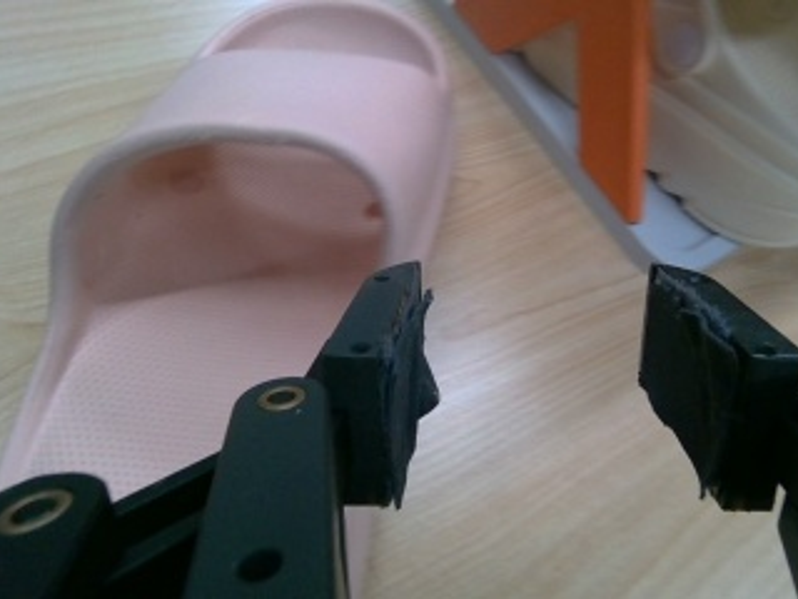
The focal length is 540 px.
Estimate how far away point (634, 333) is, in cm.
22.1
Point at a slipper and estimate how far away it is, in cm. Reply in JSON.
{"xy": [263, 193], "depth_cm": 20.1}
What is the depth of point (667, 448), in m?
0.20
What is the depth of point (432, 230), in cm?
21.0
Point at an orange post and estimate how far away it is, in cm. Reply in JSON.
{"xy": [612, 58], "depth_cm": 20.2}
